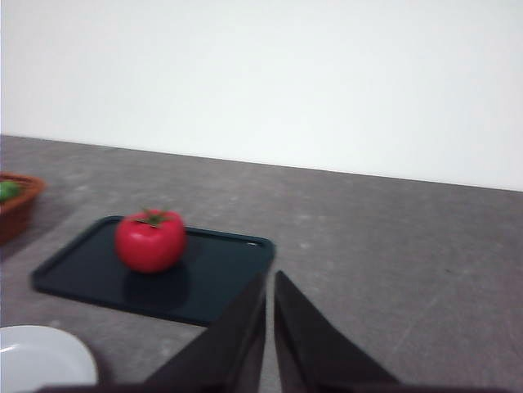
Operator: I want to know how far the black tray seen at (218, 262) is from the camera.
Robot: ~470 mm
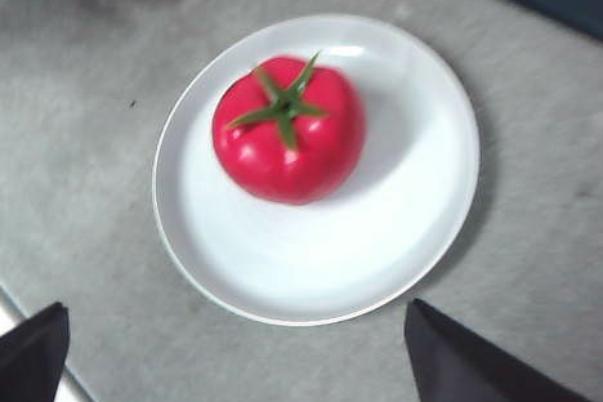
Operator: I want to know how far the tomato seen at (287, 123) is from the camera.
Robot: ~283 mm
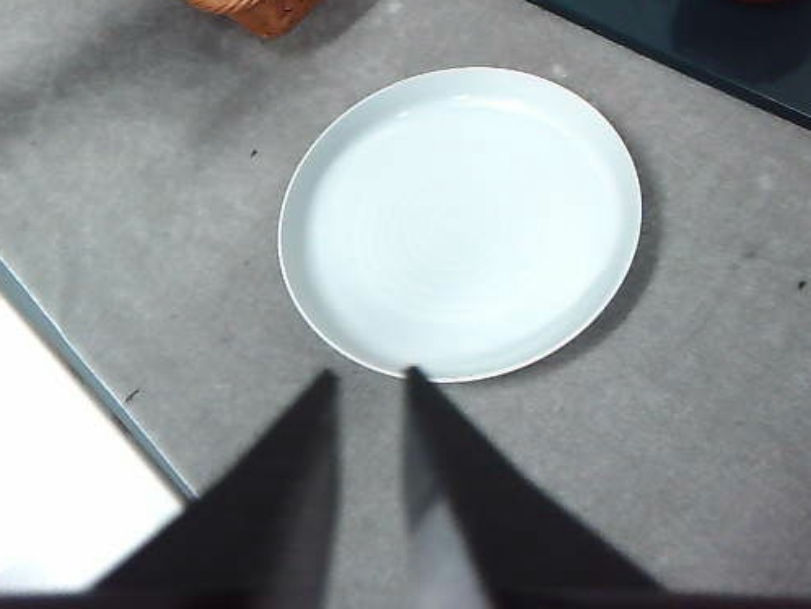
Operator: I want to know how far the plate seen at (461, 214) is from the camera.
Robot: ~389 mm
